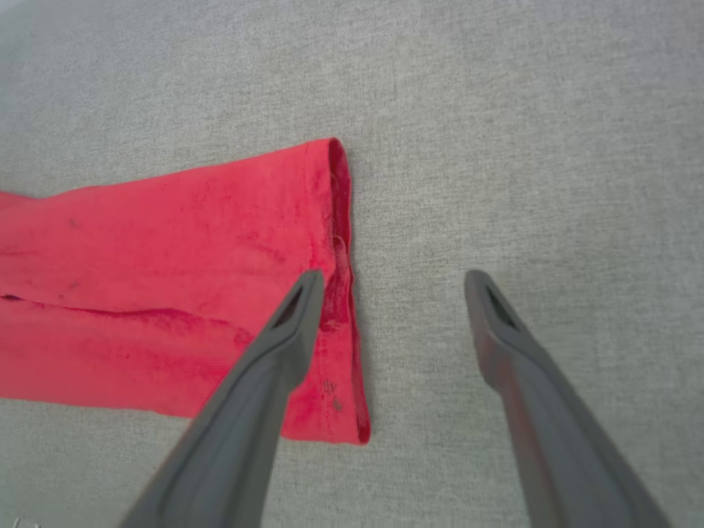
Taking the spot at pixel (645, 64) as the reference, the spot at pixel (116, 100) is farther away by 11.8 cm.
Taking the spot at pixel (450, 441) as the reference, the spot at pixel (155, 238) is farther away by 5.1 cm.
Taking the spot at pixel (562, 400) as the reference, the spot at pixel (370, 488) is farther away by 10.1 cm.
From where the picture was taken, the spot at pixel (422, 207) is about 16.8 cm away.
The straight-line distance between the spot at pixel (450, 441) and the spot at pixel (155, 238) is 18.2 cm.
